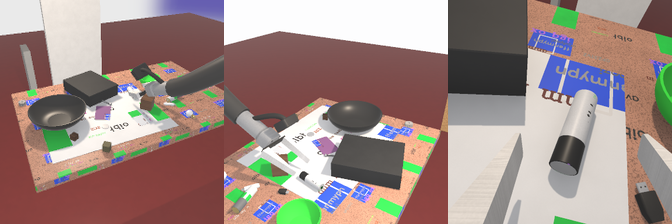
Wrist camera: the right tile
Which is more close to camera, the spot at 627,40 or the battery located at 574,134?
battery located at 574,134
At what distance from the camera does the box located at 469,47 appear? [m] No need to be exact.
0.12
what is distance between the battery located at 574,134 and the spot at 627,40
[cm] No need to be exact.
20
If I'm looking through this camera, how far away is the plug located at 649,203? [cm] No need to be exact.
12
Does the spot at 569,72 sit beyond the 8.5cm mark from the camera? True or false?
True.
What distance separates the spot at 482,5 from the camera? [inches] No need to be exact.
6
